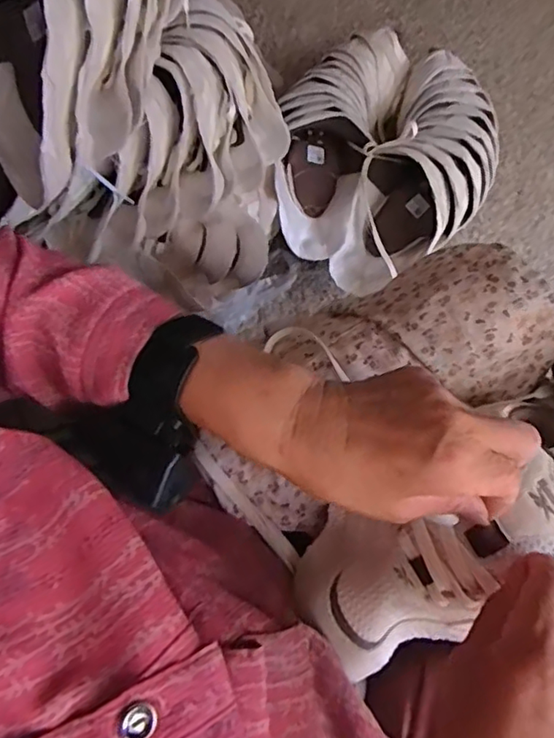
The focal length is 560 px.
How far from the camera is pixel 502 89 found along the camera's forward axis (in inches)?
37.36

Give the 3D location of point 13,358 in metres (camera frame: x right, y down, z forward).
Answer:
(-0.137, -0.009, 0.302)

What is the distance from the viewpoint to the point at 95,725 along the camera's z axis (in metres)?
0.204

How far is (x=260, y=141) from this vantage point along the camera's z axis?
0.725 meters

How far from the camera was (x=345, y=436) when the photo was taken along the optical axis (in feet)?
0.886

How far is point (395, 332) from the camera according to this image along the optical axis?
377 mm

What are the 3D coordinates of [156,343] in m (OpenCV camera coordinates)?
(-0.061, -0.016, 0.293)

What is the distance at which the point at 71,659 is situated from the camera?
0.220 meters

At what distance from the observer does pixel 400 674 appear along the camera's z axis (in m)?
0.361

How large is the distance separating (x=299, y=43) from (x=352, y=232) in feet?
1.487

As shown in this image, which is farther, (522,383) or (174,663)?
(522,383)

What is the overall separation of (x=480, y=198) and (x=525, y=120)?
0.287 metres

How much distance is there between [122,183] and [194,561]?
39.8cm

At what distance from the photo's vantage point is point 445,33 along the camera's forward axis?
0.984m

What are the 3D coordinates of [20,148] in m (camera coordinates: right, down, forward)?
(-0.219, -0.195, 0.483)

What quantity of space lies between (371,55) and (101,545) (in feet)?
2.772

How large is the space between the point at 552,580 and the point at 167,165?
0.535 metres

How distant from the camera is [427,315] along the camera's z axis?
37.7 cm

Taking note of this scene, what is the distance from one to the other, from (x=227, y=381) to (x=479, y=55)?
982 mm

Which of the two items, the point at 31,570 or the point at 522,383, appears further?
the point at 522,383
